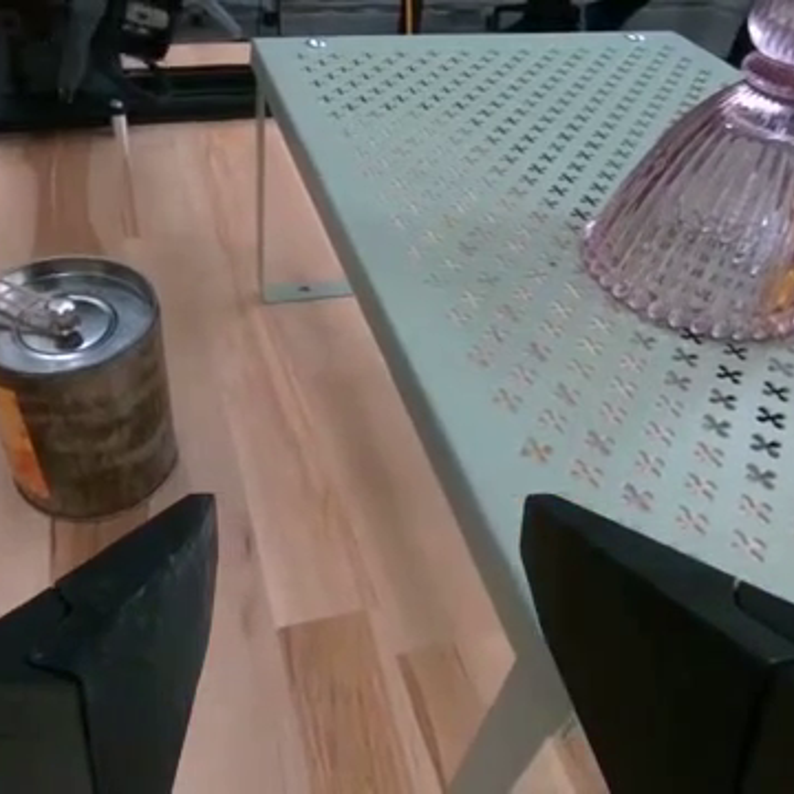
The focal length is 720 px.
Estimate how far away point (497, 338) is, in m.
0.186
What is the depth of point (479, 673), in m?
0.277
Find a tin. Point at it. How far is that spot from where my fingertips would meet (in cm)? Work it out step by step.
Where the fingertips would meet: at (386, 521), depth ≈ 10.9 cm
Tin: at (60, 320), depth ≈ 27.8 cm
Forward = object depth - fingertip depth = 27.8 - 10.9 = 16.9 cm
Right of the fingertips ≈ -11.0 cm
Down from the fingertips ≈ -4.9 cm
Straight-line distance = √(forward² + right² + down²) = √(16.9² + (-11.0)² + (-4.9)²) = 20.8 cm
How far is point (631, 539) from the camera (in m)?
0.087
